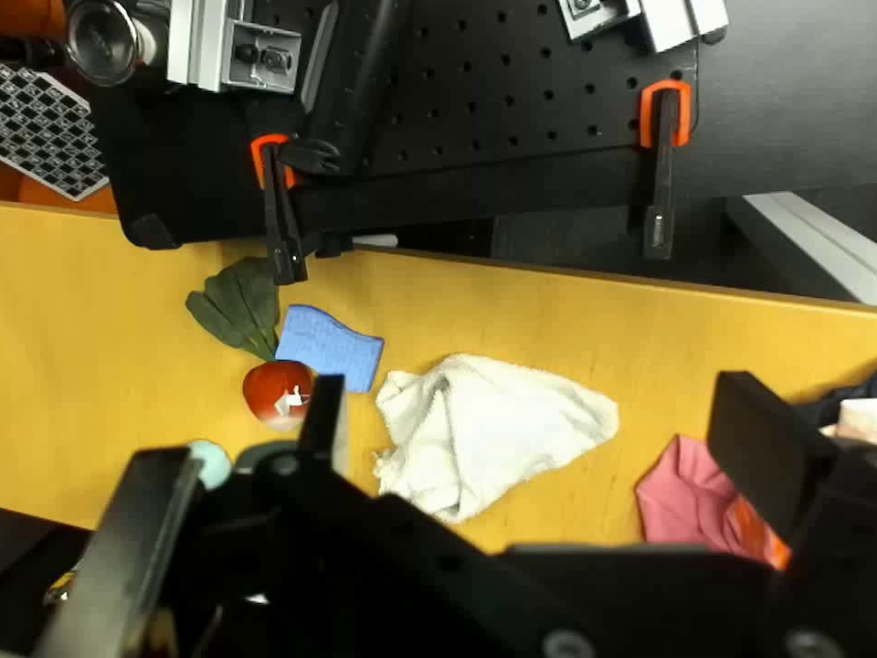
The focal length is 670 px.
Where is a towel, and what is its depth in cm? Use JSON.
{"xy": [491, 421], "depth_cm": 67.0}
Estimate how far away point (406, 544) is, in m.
0.088
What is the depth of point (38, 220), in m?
0.799
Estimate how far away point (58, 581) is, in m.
1.155
